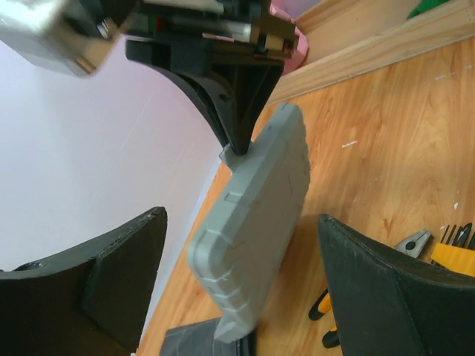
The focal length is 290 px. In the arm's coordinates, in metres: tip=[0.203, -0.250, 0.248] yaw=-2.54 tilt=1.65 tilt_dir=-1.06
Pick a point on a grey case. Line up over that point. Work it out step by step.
Grey case: at (238, 246)
Spot straight below the gripper: (440, 332)
Error right in the image ≈ -0.051 m
Error up in the image ≈ 0.025 m
Image right, in the arm's axes = (cos(yaw), sin(yaw)) = (cos(-2.54), sin(-2.54)) = (-0.824, -0.566)
Image up, in the arm's axes = (-sin(yaw), cos(yaw)) = (0.566, -0.824)
Move = error right × image right + error up × image up = -0.051 × (-0.824, -0.566) + 0.025 × (0.566, -0.824) = (0.056, 0.008) m
Target = tip + move = (0.203, -0.250) + (0.056, 0.008) = (0.259, -0.242) m
Length of the move = √(0.056² + 0.008²) = 0.057 m
Lined up before the move (within 0.02 m)? 0.057 ≥ 0.02, so no
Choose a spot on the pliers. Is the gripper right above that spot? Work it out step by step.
Pliers: at (411, 246)
Spot straight below the gripper: (440, 332)
Error right in the image ≈ 0.013 m, ignoring height (the point only appears left of the landing spot because of the viewpoint)
Error up in the image ≈ 0.072 m
Image right, in the arm's axes = (cos(yaw), sin(yaw)) = (cos(-2.54), sin(-2.54)) = (-0.824, -0.566)
Image up, in the arm's axes = (-sin(yaw), cos(yaw)) = (0.566, -0.824)
Move = error right × image right + error up × image up = 0.013 × (-0.824, -0.566) + 0.072 × (0.566, -0.824) = (0.030, -0.067) m
Target = tip + move = (0.203, -0.250) + (0.030, -0.067) = (0.233, -0.317) m
Length of the move = √(0.030² + (-0.067)²) = 0.073 m
Lined up (within 0.02 m)? 0.073 ≥ 0.02, so no
